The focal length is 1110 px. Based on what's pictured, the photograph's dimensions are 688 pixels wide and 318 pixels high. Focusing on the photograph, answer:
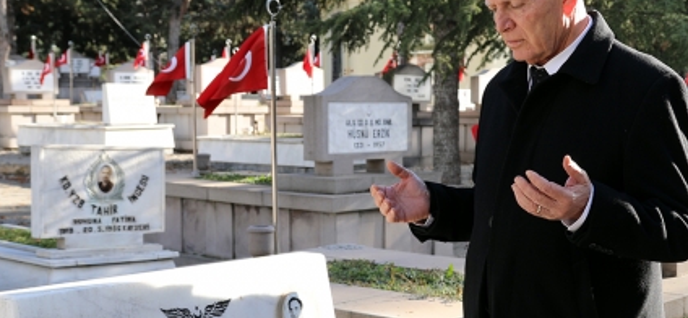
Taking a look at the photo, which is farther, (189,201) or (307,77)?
(307,77)

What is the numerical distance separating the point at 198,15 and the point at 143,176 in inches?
1212

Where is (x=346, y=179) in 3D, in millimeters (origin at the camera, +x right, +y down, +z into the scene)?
(27, 190, 10418)

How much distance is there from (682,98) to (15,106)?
24880mm

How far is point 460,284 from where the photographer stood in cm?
512

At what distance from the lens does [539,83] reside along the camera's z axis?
2395 millimetres

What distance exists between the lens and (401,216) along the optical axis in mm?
2660

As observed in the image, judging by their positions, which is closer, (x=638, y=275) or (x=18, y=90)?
(x=638, y=275)

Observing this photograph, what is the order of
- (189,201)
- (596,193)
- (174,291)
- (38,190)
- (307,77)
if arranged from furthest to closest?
(307,77)
(189,201)
(38,190)
(174,291)
(596,193)

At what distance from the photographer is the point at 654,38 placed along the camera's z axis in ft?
45.8

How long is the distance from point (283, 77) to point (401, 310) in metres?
20.3

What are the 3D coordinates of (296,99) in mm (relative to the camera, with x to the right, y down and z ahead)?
(-1105, -1386, 26391)

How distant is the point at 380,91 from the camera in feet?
35.5

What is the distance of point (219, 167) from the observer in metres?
18.6

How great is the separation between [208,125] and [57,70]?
1168cm

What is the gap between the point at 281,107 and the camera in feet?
77.1

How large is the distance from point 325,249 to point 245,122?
17559 mm

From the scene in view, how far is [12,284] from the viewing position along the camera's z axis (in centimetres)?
852

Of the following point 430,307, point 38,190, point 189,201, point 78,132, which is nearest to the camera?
point 430,307

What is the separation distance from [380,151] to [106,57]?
33.6 meters

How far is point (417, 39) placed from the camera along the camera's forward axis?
13422mm

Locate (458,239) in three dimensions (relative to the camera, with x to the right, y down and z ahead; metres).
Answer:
(0.30, 0.21, 2.86)
